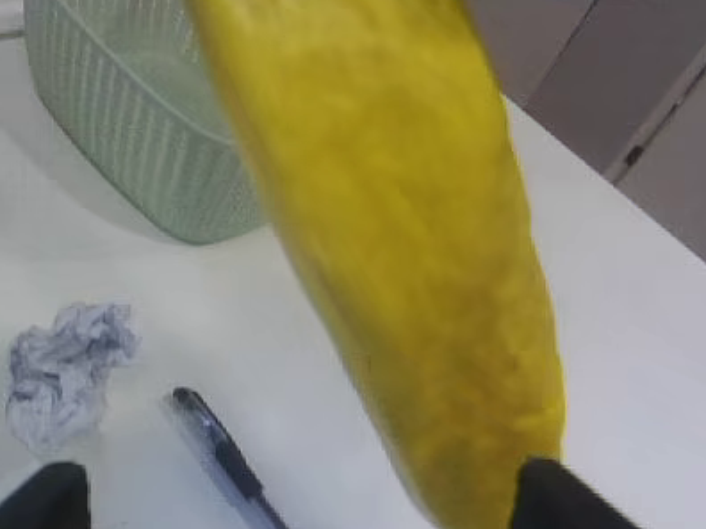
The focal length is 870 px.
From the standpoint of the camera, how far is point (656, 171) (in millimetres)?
1847

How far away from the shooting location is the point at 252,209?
51.5cm

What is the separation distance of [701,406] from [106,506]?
0.396m

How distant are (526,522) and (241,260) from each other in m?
0.421

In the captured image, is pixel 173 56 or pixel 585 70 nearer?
pixel 173 56

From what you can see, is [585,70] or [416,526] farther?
[585,70]

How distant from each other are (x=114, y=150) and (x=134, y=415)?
0.164 meters

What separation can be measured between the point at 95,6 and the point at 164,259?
0.204 meters

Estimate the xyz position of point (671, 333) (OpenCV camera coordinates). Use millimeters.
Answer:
(221, 49, 633)

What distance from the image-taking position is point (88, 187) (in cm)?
51.7

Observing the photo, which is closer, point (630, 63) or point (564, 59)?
point (630, 63)

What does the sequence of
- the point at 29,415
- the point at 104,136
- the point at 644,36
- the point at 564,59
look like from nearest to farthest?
1. the point at 29,415
2. the point at 104,136
3. the point at 644,36
4. the point at 564,59

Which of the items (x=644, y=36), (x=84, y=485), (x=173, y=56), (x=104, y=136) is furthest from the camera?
(x=644, y=36)

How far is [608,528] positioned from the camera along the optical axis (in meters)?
0.099

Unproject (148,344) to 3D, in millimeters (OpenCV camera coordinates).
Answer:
(-108, 42, 455)

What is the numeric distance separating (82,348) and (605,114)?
67.10 inches

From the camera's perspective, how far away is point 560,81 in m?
2.052

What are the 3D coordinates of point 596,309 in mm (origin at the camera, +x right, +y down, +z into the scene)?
(167, 31, 620)

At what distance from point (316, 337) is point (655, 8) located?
1.507 metres

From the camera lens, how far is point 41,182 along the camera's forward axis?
50.6 centimetres

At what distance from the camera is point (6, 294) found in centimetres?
44.4

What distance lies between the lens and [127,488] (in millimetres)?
395

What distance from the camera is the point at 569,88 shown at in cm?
202.2
